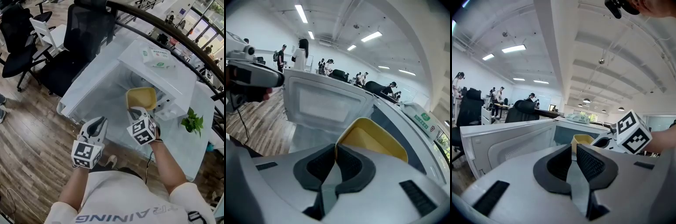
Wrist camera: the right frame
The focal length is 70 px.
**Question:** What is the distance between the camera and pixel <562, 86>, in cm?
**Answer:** 289.5 cm

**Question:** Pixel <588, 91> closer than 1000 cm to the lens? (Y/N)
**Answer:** Y

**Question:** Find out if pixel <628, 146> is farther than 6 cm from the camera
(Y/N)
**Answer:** Y

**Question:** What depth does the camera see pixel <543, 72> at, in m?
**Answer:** 4.682 m

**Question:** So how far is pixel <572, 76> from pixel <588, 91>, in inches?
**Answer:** 80.0 in

